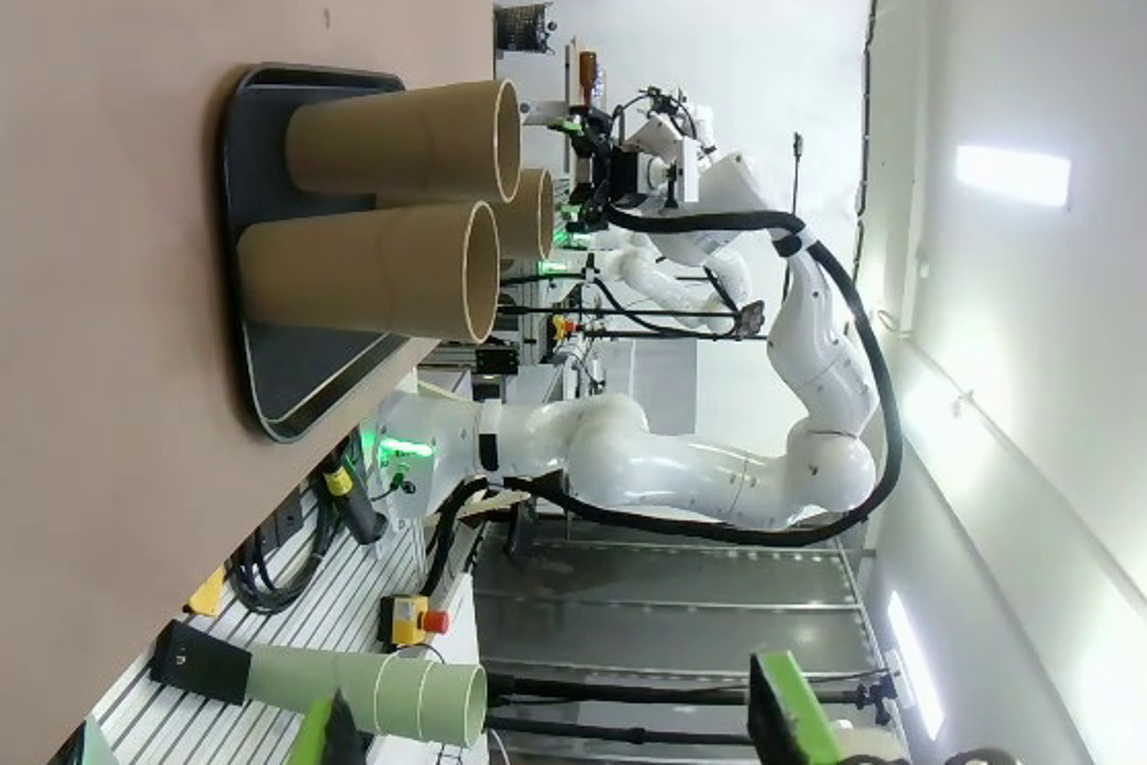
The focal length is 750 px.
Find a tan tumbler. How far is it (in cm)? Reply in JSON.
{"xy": [405, 270], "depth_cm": 40.0}
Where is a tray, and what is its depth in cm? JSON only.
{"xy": [297, 371], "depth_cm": 54.6}
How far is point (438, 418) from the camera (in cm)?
102.5
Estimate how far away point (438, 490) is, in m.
1.041
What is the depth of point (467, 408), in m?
1.046
